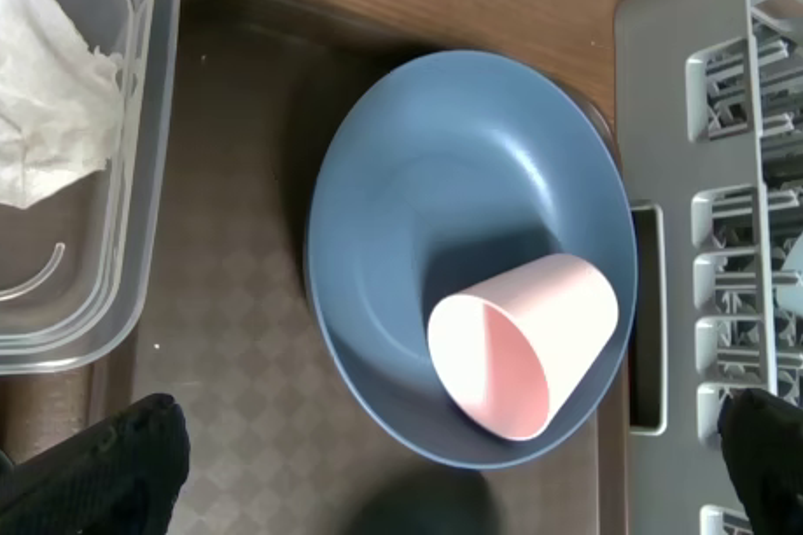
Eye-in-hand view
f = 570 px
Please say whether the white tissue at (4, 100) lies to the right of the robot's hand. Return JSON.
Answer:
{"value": false}
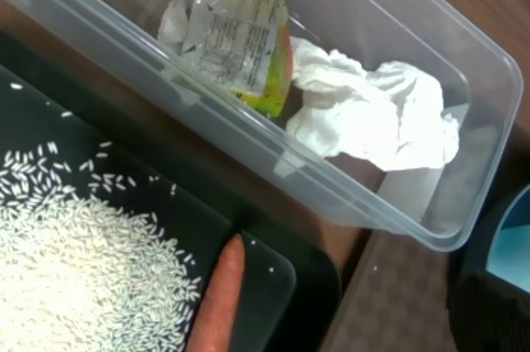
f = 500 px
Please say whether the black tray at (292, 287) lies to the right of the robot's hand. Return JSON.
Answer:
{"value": true}
